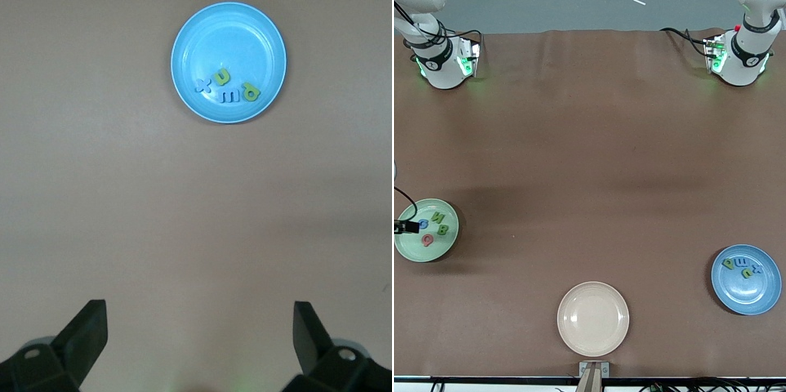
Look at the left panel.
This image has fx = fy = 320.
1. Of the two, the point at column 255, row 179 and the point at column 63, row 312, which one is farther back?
The point at column 63, row 312
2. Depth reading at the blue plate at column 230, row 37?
Around 0.554 m
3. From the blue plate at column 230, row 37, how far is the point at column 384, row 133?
Around 0.328 m
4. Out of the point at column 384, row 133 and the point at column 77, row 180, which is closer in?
The point at column 384, row 133
